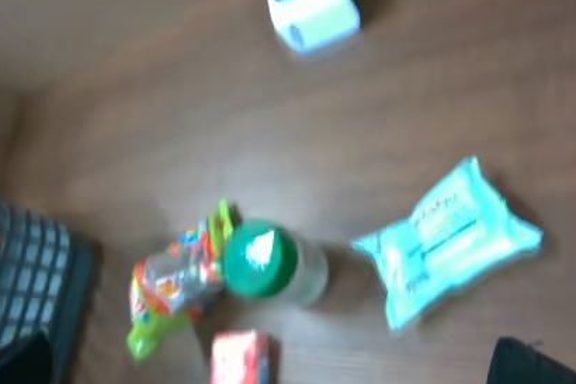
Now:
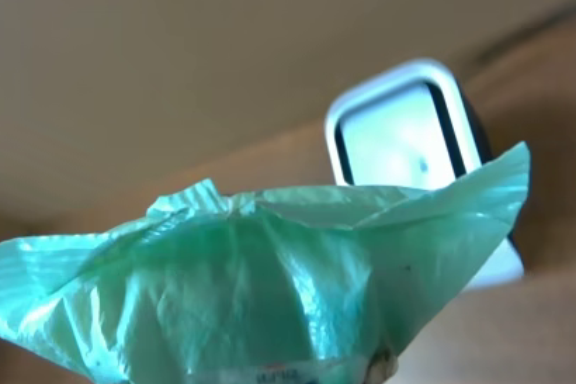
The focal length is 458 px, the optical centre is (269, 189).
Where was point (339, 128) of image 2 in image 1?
out of view
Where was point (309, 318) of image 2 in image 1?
out of view
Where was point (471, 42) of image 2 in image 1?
out of view
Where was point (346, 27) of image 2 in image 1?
out of view
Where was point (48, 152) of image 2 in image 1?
[54, 5]
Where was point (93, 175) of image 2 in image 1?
[87, 30]
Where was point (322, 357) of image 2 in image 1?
out of view
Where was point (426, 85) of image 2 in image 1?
out of view
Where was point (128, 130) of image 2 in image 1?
out of view
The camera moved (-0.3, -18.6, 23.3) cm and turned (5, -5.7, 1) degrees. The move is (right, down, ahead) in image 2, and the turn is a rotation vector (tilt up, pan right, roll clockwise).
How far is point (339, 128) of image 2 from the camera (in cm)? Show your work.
Same point in image 1: out of view, so can't triangulate
Depth by eye: about 30.9 cm
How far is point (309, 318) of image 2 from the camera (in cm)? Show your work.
Same point in image 1: out of view, so can't triangulate
Depth by eye: about 6.8 cm
